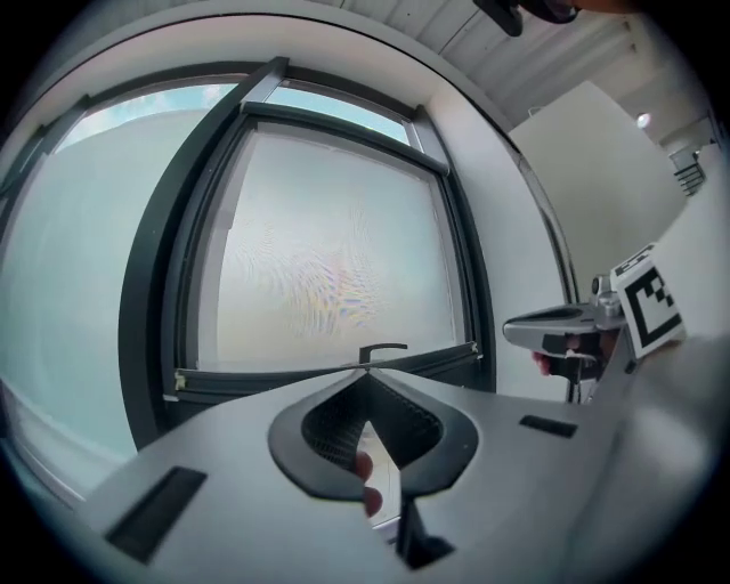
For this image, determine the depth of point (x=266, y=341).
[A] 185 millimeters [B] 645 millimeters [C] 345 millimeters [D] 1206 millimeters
C
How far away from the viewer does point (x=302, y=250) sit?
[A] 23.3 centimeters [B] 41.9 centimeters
B
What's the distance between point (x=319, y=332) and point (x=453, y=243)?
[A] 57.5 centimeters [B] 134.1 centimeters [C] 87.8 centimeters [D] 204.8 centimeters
A
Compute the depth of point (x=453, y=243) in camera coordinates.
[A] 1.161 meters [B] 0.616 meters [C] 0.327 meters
B
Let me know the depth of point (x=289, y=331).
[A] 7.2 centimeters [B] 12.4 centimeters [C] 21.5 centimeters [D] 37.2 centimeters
D
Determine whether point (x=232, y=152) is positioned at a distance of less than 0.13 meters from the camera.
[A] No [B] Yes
A
